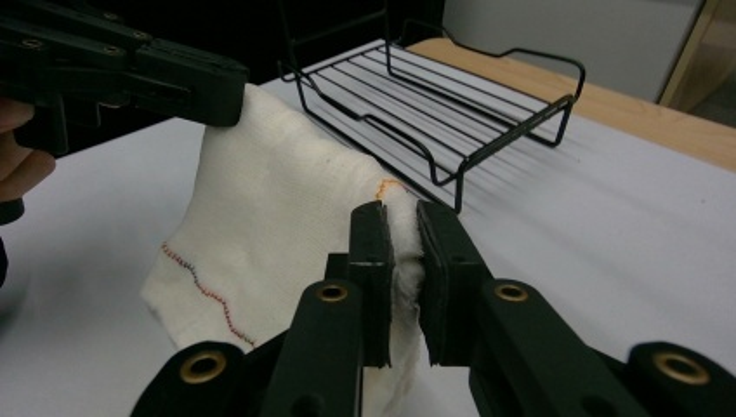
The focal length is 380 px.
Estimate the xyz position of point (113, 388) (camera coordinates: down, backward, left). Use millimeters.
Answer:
(87, -180, 122)

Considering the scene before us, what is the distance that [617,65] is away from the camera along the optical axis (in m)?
1.195

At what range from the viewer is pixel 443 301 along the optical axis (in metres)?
0.074

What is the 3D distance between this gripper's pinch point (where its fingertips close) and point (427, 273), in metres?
0.029

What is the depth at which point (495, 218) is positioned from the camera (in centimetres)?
23.6

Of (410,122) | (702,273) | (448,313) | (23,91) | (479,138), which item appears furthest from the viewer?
(410,122)

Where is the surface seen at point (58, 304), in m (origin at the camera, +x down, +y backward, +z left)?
(0.057, -0.221, 0.183)

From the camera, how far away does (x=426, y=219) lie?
0.091 m

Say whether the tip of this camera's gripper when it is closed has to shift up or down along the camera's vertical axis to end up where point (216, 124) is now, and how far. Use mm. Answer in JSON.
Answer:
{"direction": "up", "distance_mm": 42}

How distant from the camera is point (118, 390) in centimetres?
18.0

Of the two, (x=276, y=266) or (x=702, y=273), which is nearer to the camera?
(x=276, y=266)

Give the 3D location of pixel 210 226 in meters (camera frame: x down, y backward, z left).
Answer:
(0.009, -0.180, 0.075)

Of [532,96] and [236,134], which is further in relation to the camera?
[532,96]

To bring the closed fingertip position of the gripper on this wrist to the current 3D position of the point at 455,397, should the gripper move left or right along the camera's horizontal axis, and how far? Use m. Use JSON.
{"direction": "right", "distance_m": 0.029}

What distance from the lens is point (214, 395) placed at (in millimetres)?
49

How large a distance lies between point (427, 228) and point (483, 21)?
165.7 cm

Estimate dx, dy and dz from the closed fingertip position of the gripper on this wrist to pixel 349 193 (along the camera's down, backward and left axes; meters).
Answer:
(-0.011, -0.006, 0.014)

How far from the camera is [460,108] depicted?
0.339 m

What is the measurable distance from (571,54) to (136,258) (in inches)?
57.53

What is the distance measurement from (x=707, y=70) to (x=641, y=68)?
0.258m

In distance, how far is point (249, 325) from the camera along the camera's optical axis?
0.170 meters

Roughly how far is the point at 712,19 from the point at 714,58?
0.257m

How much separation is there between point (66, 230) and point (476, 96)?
0.351 m

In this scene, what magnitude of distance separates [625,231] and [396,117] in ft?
0.648

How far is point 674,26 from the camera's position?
103.6cm

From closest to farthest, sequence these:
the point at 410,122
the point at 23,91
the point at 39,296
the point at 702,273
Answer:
the point at 23,91 < the point at 702,273 < the point at 39,296 < the point at 410,122
